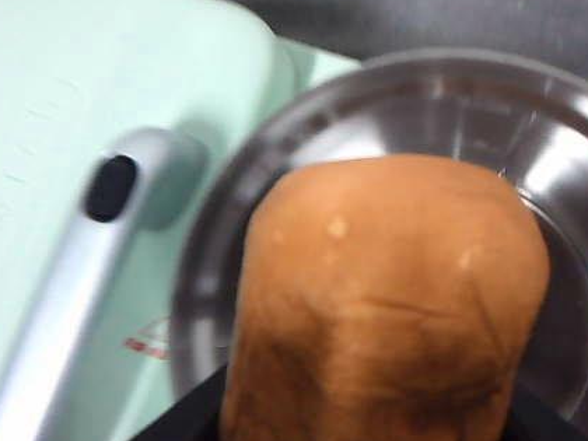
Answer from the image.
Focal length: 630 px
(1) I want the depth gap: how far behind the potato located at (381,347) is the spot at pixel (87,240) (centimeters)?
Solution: 12.4cm
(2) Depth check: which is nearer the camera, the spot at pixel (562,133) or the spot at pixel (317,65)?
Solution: The spot at pixel (562,133)
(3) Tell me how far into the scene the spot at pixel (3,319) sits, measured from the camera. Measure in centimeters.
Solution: 25.1cm
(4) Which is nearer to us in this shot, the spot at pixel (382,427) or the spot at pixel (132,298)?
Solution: The spot at pixel (382,427)
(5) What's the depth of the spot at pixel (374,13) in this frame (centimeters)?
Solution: 33.9cm
